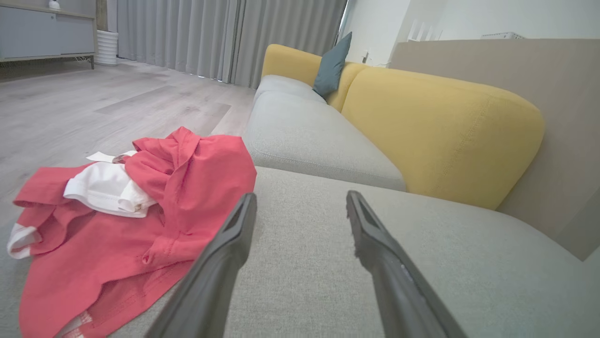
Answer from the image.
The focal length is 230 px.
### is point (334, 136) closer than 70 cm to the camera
No.

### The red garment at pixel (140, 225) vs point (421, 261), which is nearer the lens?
The red garment at pixel (140, 225).

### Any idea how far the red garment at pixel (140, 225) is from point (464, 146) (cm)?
79.0 cm.

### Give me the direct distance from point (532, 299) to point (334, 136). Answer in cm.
69.0 cm.

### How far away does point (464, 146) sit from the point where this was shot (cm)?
66.1 cm.

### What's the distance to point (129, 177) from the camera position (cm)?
24.1 cm.

